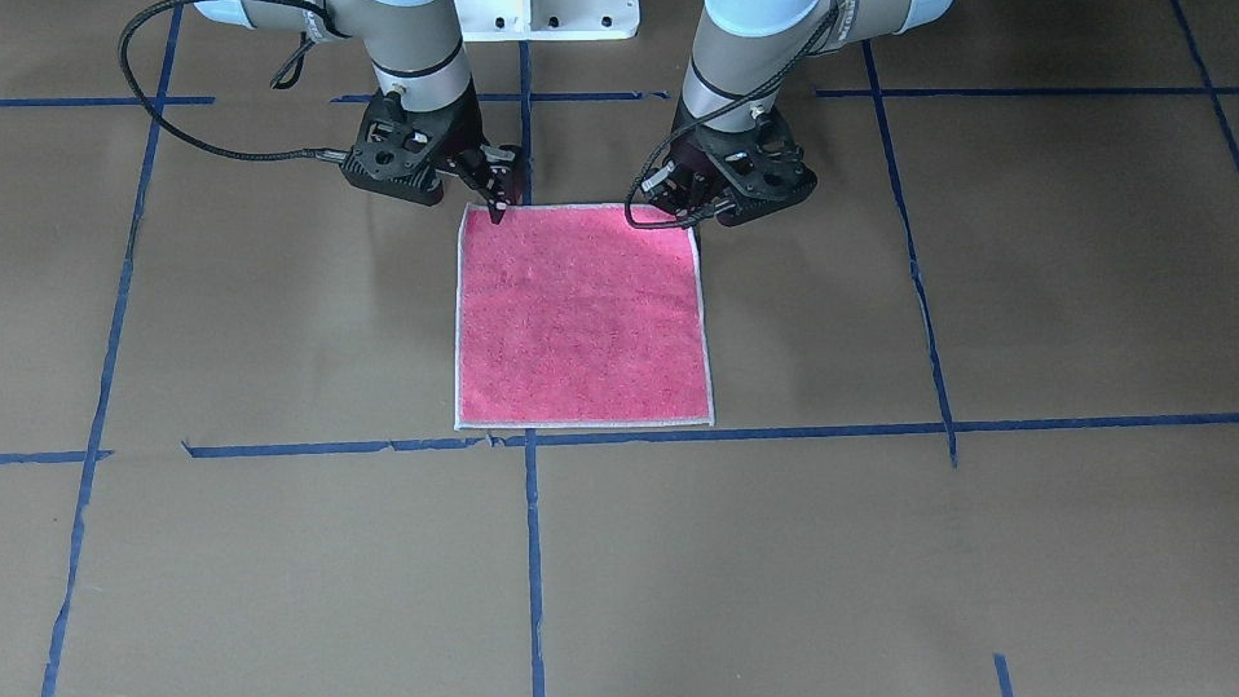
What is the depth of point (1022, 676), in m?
0.765
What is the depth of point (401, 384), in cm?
85.1
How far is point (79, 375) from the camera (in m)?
0.844
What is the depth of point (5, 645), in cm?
74.4
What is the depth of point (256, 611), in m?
0.765
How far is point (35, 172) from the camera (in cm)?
92.7
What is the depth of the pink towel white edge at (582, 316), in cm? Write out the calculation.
Physical span ~ 24.6 cm
Edge pixels: (458, 316), (705, 316)
Apparent span = 705 - 458 = 247 px
Focal length ~ 890 px
Depth = focal length * physical span / apparent span = 890 * 24.6 / 247 = 88.6 cm
